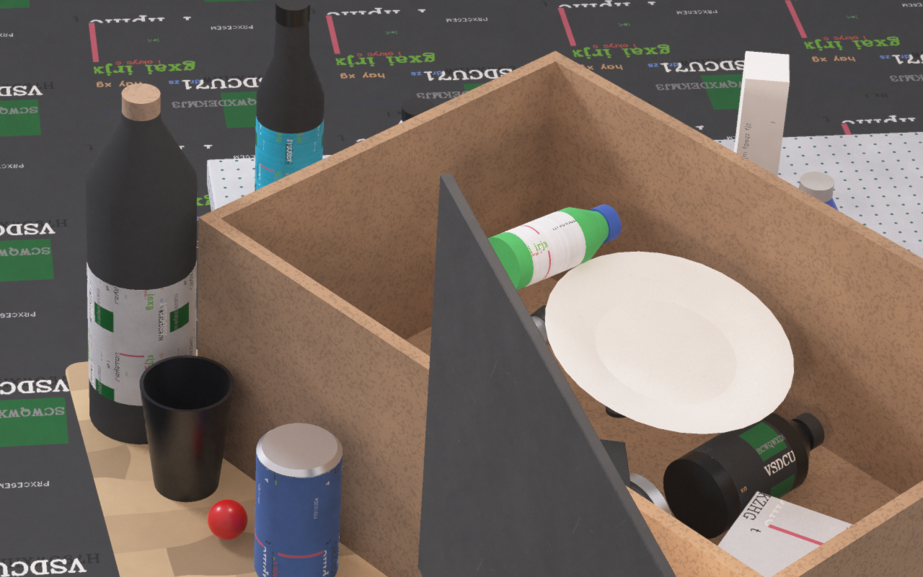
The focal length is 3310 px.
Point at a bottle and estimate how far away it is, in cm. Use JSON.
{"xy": [288, 100], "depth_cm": 288.3}
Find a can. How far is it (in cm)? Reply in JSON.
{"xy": [298, 502], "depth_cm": 251.3}
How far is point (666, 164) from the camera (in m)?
2.764
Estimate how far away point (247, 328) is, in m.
2.605
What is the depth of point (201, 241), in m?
2.606
